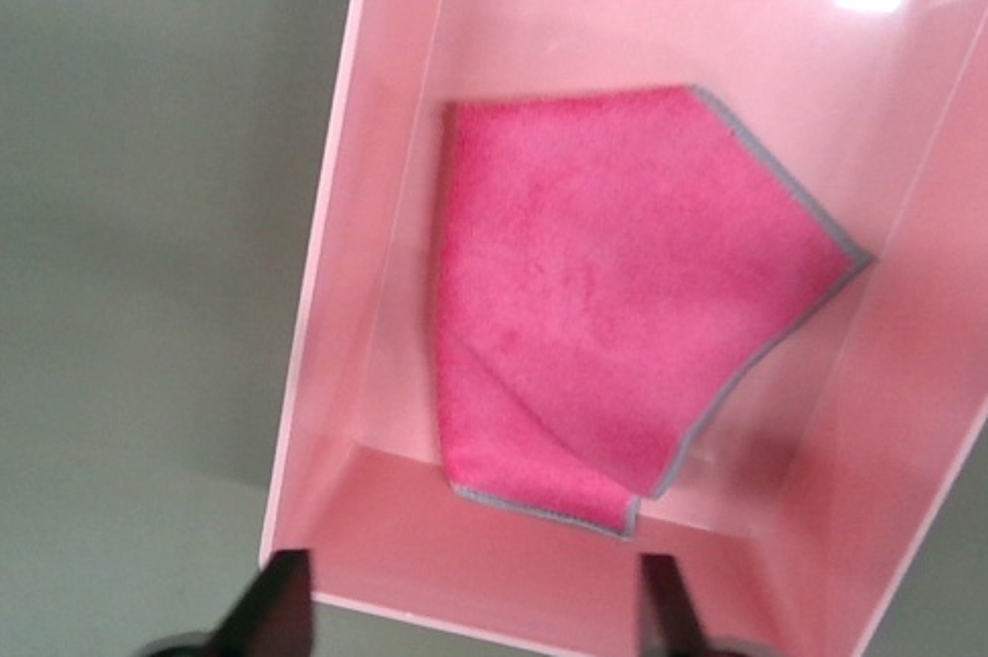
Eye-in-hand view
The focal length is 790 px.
Tell me which way, left or right, the TCP should go for the cloth at [633, 250]. -> Pretty sure it's right.
Tell me which way, left or right, the TCP should go for the pink bin at [926, 1]. -> Pretty sure it's right.
Is the pink bin at [926, 1] higher or lower than the gripper's aim point in the wrist camera, and by what distance? Report lengths in inches. A rough figure will do. -> Should be 6 inches up.
How far must the jaws travel forward to reach the level of the cloth at [633, 250]? Report lengths in inches. A rough figure will do. -> 8 inches ahead.
How far forward along the approach axis does the pink bin at [926, 1] sit relative to the gripper's fingertips? Report lengths in inches. A rough figure will do. -> 7 inches from the fingertips.
